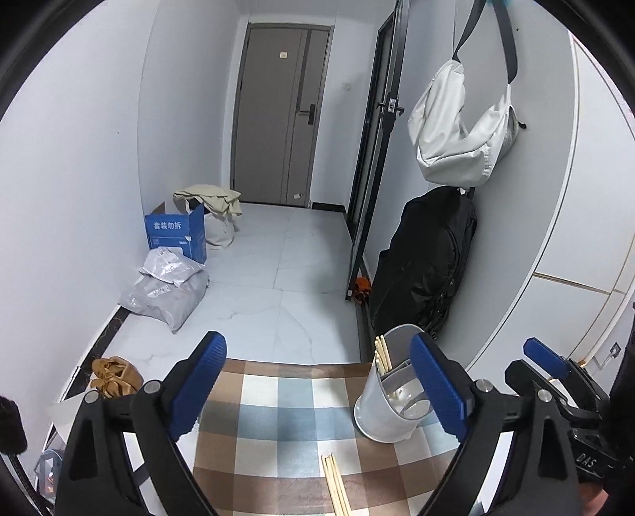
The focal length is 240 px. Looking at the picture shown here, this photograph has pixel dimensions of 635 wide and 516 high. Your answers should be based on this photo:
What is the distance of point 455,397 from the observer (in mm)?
67

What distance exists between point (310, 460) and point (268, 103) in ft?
7.963

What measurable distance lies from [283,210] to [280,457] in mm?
2191

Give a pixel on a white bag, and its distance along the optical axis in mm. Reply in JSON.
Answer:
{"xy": [460, 131], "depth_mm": 396}

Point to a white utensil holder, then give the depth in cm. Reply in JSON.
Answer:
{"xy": [387, 401], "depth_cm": 24.8}

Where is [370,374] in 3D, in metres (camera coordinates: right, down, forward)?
(0.067, 0.130, 0.281)

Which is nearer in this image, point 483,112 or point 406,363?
point 406,363

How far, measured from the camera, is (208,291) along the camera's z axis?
3.760 feet

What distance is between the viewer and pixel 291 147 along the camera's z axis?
6.855ft

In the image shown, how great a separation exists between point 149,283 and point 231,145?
1.623 metres

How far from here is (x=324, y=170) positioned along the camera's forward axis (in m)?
2.212

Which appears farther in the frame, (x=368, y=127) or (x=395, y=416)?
(x=368, y=127)

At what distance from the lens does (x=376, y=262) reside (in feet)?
4.085

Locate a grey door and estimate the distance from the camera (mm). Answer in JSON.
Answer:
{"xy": [277, 118], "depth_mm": 1927}

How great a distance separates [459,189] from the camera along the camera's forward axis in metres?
0.495

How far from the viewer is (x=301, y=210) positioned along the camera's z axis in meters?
2.324

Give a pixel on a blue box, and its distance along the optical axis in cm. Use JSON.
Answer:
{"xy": [176, 234], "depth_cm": 106.9}

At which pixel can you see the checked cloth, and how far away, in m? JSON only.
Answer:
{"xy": [286, 420], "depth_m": 0.325}

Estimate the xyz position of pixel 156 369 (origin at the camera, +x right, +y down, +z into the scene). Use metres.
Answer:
(-0.601, 0.373, 0.715)

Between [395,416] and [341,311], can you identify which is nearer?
[395,416]

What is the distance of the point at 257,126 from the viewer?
6.420 feet

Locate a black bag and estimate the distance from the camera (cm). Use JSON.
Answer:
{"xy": [429, 258], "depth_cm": 48.8}

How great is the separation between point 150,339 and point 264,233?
3.783 feet
